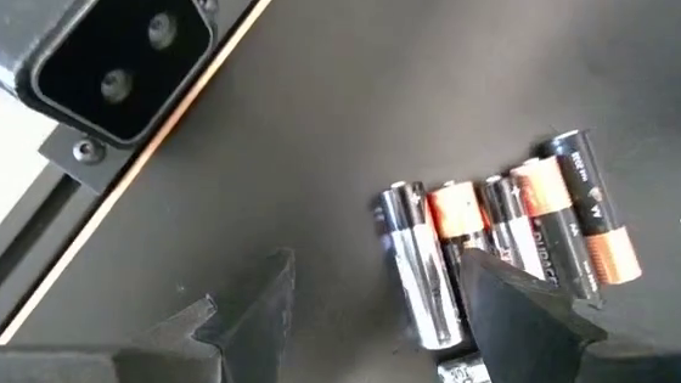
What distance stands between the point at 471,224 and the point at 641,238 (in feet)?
0.216

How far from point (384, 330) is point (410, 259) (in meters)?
0.026

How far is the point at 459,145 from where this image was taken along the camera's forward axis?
131 mm

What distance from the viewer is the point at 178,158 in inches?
4.92

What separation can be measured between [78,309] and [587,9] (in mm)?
196

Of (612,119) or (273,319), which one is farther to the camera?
(612,119)

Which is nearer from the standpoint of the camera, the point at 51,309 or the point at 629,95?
the point at 51,309

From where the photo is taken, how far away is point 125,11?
86mm

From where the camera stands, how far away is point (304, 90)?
130 millimetres

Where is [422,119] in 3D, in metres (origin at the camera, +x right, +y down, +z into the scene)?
(0.027, -0.024, 0.131)

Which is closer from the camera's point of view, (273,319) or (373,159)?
(273,319)

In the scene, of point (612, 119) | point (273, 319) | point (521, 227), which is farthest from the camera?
point (612, 119)

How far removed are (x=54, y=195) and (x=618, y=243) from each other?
0.568ft

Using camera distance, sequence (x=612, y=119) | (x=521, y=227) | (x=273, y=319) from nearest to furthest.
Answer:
(x=273, y=319)
(x=521, y=227)
(x=612, y=119)

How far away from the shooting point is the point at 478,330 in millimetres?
93

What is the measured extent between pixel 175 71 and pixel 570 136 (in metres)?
0.121

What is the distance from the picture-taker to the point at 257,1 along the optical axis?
0.440 feet

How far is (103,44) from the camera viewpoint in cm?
8.5

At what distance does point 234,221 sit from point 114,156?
0.138ft

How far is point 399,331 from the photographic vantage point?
12.2 centimetres

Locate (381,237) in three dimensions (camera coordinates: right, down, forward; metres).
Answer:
(0.013, 0.015, 0.126)

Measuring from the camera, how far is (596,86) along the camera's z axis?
13.7 centimetres

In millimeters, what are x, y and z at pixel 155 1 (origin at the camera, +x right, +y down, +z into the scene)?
(-43, -44, 91)
